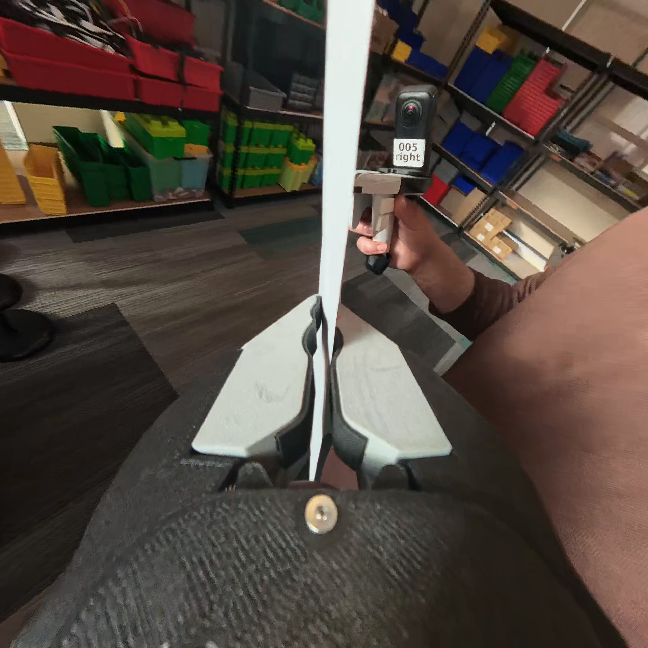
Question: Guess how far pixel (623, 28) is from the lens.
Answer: around 2.6 metres

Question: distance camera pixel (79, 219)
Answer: around 1.6 metres

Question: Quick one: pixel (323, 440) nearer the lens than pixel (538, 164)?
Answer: yep

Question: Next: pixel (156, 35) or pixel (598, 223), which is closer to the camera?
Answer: pixel (156, 35)

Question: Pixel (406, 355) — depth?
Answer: around 0.1 metres

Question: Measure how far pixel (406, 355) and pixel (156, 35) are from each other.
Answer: around 2.1 metres

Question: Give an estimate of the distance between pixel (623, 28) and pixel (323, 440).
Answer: around 4.7 metres

